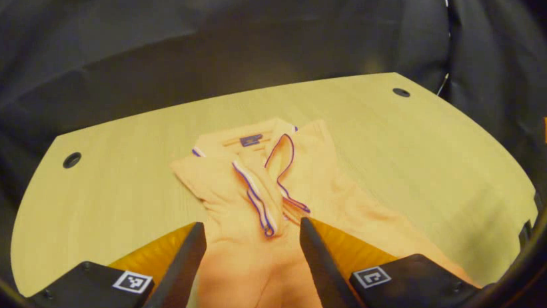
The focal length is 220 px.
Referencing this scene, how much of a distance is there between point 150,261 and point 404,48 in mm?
933

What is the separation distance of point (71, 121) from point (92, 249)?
1.591 feet

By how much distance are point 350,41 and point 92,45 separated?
28.89 inches

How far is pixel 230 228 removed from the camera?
23.0 cm

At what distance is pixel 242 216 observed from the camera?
24.1cm

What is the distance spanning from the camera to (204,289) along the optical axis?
170 millimetres

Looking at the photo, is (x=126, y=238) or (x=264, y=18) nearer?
(x=126, y=238)

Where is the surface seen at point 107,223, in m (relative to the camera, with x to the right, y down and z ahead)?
(-0.238, 0.125, 0.229)

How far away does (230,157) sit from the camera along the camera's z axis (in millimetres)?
326

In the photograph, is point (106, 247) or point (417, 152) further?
point (417, 152)

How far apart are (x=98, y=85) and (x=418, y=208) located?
0.734 m

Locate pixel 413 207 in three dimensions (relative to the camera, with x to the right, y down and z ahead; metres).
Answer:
(0.199, 0.089, 0.246)

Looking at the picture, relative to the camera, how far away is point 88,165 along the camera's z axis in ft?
1.065

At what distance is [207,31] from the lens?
41.1 centimetres

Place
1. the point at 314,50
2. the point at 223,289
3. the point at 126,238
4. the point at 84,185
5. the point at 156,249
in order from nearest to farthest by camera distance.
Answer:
1. the point at 156,249
2. the point at 223,289
3. the point at 126,238
4. the point at 84,185
5. the point at 314,50

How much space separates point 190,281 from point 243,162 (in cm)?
19.7

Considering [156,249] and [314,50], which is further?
[314,50]

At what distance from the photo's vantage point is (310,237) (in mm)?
125

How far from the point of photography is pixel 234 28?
1.396 ft

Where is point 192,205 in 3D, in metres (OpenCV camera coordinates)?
(-0.108, 0.082, 0.267)

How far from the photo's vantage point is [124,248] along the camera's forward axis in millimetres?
201

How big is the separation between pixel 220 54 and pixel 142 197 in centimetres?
41.0

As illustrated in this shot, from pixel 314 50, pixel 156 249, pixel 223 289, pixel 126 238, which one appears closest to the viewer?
pixel 156 249
